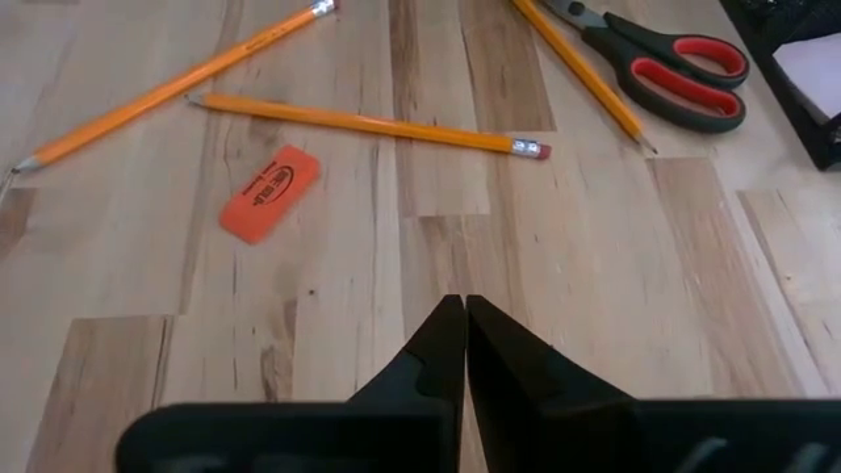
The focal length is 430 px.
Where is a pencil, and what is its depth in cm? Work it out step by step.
Location: (527, 149)
Endpoints: (187, 96), (549, 152)
Apparent size = sqrt((549 - 187)^2 + (152 - 96)^2) = 366 px
True size ≈ 18.7 cm
Distance = focal length * true size / apparent size = 430 * 18.7 / 366 = 22.0 cm
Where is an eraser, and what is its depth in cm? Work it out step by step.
Location: (264, 201)
Endpoints: (234, 233), (305, 154)
Apparent size = sqrt((305 - 234)^2 + (233 - 154)^2) = 106 px
True size ≈ 4.9 cm
Distance = focal length * true size / apparent size = 430 * 4.9 / 106 = 19.9 cm
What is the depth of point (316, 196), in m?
0.199
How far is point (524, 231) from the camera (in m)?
0.199
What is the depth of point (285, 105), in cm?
21.5
